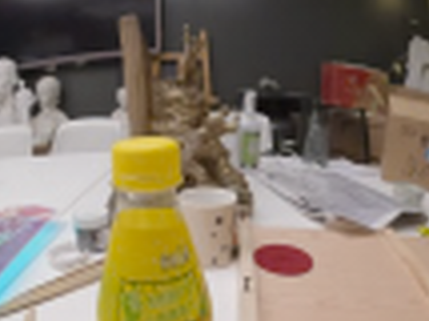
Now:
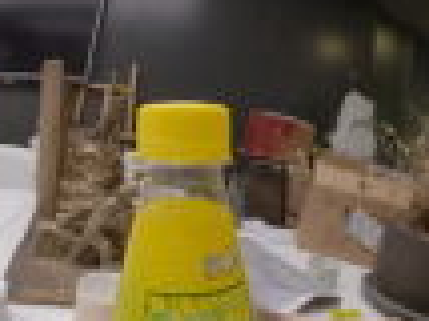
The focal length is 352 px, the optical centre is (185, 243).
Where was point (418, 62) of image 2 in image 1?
out of view
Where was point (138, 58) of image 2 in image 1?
[204, 25]
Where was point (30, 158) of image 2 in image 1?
[114, 126]
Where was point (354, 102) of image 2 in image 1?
[420, 46]
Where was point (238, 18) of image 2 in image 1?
out of view
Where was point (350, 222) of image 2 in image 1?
out of view
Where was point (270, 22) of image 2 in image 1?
out of view
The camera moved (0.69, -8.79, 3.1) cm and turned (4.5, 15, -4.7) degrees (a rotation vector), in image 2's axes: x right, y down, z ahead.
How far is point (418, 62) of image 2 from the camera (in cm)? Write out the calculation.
Match in image 1: out of view, so can't triangulate
Estimated depth ≈ 279.7 cm
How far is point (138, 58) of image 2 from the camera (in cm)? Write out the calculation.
Match in image 1: (204, 25)
Lens distortion: too large to triangulate
Estimated depth ≈ 228.3 cm
